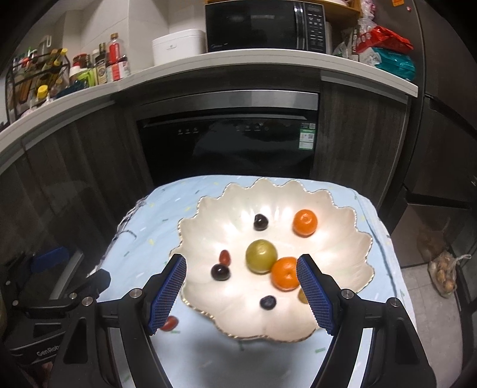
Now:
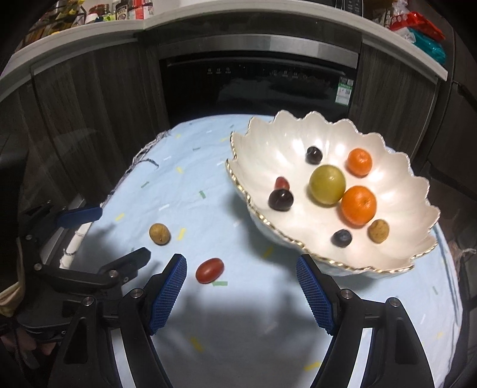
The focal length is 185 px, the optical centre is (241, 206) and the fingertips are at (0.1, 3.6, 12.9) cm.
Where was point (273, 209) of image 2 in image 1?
[214, 279]
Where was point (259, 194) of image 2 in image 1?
[203, 268]
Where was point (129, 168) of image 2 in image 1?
[115, 236]
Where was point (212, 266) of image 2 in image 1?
[170, 320]
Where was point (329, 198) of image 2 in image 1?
[261, 268]
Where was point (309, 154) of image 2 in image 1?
[255, 222]
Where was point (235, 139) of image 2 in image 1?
[183, 225]
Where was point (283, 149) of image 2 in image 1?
[232, 219]
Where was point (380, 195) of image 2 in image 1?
[324, 253]
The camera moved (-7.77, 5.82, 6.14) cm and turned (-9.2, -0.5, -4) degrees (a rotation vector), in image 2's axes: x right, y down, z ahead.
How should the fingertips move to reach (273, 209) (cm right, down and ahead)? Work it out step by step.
Match in image 1: (214, 279)
Lens distortion: small
Corrected for the turn = (214, 279) rotated by (9.2, 0.5, 4) degrees = (213, 245)
Parallax in x = 213 − 273 = -60 px
Pixels from centre = 213 − 241 = -28 px
Depth = (focal length × move right − pixels from centre × move ahead) ÷ parallax = (185 × (-7.77) − (-28) × 6.14) ÷ (-60) = (-1437.45 − (-171.92)) ÷ (-60) = -1265.53 ÷ (-60) = 21.1 cm
Right of the camera = (x − centre x) × depth ÷ focal length = (273 − 241) × 21.1 ÷ 185 = 3.6 cm
Down from the camera = (y − centre y) × depth ÷ focal length = (209 − 206) × 21.1 ÷ 185 = 0.3 cm
Offset = (right, down, depth) − fingertips = (3.6, 0.3, 21.1) − (0.1, 3.6, 12.9) = (3.5, -3.3, 8.2) cm
Between the fingers? no
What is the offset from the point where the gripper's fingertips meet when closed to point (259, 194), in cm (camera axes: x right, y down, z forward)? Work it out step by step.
Match in image 1: (203, 268)
Lens distortion: small
Corrected for the turn = (203, 268) rotated by (9.2, 0.5, 4) degrees = (203, 234)
Parallax in x = 203 − 259 = -56 px
Pixels from centre = 203 − 241 = -38 px
Depth = (focal length × move right − pixels from centre × move ahead) ÷ parallax = (185 × (-7.77) − (-38) × 6.14) ÷ (-56) = (-1437.45 − (-233.32)) ÷ (-56) = -1204.13 ÷ (-56) = 21.5 cm
Right of the camera = (x − centre x) × depth ÷ focal length = (259 − 241) × 21.5 ÷ 185 = 2.1 cm
Down from the camera = (y − centre y) × depth ÷ focal length = (194 − 206) × 21.5 ÷ 185 = -1.4 cm
Offset = (right, down, depth) − fingertips = (2.1, -1.4, 21.5) − (0.1, 3.6, 12.9) = (2.0, -5.0, 8.6) cm
Between the fingers? no
